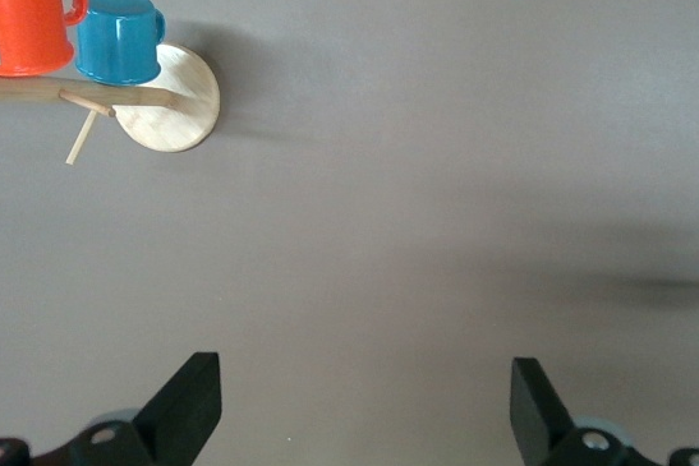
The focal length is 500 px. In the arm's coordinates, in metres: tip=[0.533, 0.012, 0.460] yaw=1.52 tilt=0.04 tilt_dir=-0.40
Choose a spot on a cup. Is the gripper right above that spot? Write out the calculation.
Cup: pixel (26, 21)
Going straight down, the gripper lands at: (394, 202)
Gap right in the picture ≈ -0.238 m
Gap up in the picture ≈ 0.163 m
Picture right, in the arm's axes = (cos(yaw), sin(yaw)) = (cos(1.52), sin(1.52)) = (0.051, 0.999)
Picture up, in the arm's axes = (-sin(yaw), cos(yaw)) = (-0.999, 0.051)
Move = gap right × picture right + gap up × picture up = -0.238 × (0.051, 0.999) + 0.163 × (-0.999, 0.051) = (-0.175, -0.229) m
New position = tip + move = (0.533, 0.012) + (-0.175, -0.229) = (0.358, -0.217) m
Distance to move = √((-0.175)² + (-0.229)²) = 0.288 m
Lined up (within 0.02 m)? 0.288 ≥ 0.02, so no
